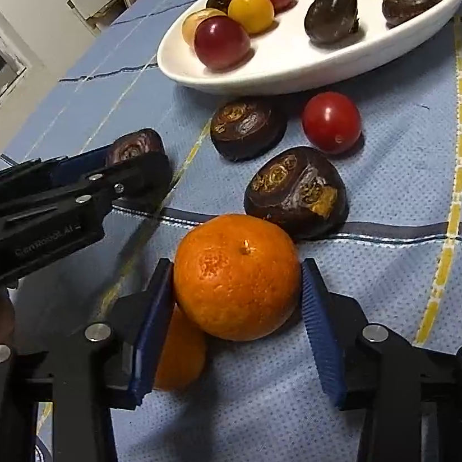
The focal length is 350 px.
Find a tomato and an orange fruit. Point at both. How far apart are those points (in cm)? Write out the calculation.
Tomato: at (331, 118), depth ≈ 14.9 cm
Orange fruit: at (237, 275), depth ≈ 10.4 cm
Difference in the image plane ≈ 7.0 cm
Depth difference = 14.9 − 10.4 = 4.5 cm
Straight-line distance = √(difference in the image plane² + depth difference²) = √(7.0² + 4.5²) = 8.3 cm
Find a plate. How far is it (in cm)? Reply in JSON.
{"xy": [306, 67], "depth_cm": 15.2}
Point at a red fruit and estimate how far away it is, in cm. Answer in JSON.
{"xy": [222, 45], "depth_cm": 22.5}
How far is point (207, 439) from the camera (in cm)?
10.4
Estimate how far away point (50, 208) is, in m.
0.125
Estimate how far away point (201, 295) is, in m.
0.104
